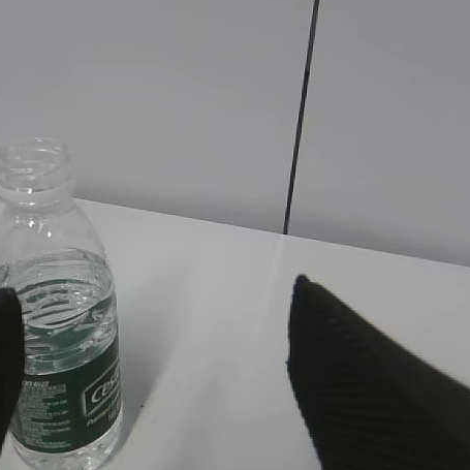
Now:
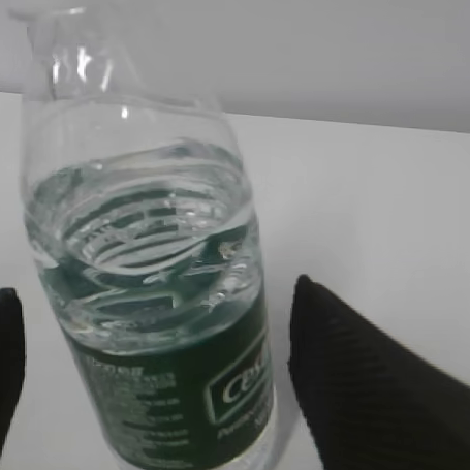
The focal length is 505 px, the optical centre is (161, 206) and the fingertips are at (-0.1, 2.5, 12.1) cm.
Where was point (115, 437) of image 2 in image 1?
[24, 430]
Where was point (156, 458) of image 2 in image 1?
[49, 441]
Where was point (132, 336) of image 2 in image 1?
[42, 363]
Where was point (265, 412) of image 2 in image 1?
[115, 411]
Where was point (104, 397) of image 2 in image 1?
[22, 403]
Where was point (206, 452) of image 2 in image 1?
[79, 436]
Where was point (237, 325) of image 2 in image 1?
[100, 357]
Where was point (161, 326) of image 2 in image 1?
[58, 358]
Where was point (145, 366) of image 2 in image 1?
[50, 380]
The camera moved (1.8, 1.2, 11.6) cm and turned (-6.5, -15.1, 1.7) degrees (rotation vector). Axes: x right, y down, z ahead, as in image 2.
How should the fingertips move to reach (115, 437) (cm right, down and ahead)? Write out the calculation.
Match in image 1: (24, 430)
Lens distortion: small
Without the rotation = (24, 430) rotated by (6.5, 15.1, -1.7) degrees = (168, 360)
Shift in y = 360 - 437 = -77 px
Pixels from centre = 360 - 206 = 154 px
Depth = (focal length * move down - pixels from centre * move ahead) / shift = (505 * 1.2 - 154 * 11.6) / (-77) = (606 - 1786.4) / (-77) = -1180.4 / (-77) = 15.3 cm
Right of the camera = (x - centre x) * depth / focal length = (115 - 161) * 15.3 / 505 = -1.4 cm
Down from the camera = (y - centre y) * depth / focal length = (437 - 206) * 15.3 / 505 = 7.0 cm
Offset = (right, down, depth) - fingertips = (-1.4, 7.0, 15.3) - (-0.1, 2.5, 12.1) = (-1.3, 4.5, 3.2) cm
Between the fingers? no
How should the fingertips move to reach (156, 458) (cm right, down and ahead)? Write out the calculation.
Match in image 1: (49, 441)
Lens distortion: small
Without the rotation = (49, 441) rotated by (6.5, 15.1, -1.7) degrees = (192, 371)
Shift in y = 371 - 458 = -87 px
Pixels from centre = 371 - 206 = 165 px
Depth = (focal length * move down - pixels from centre * move ahead) / shift = (505 * 1.2 - 165 * 11.6) / (-87) = (606 - 1914) / (-87) = -1308 / (-87) = 15.0 cm
Right of the camera = (x - centre x) * depth / focal length = (156 - 161) * 15.0 / 505 = -0.1 cm
Down from the camera = (y - centre y) * depth / focal length = (458 - 206) * 15.0 / 505 = 7.5 cm
Offset = (right, down, depth) - fingertips = (-0.1, 7.5, 15.0) - (-0.1, 2.5, 12.1) = (0.0, 5.0, 2.9) cm
Between the fingers? no
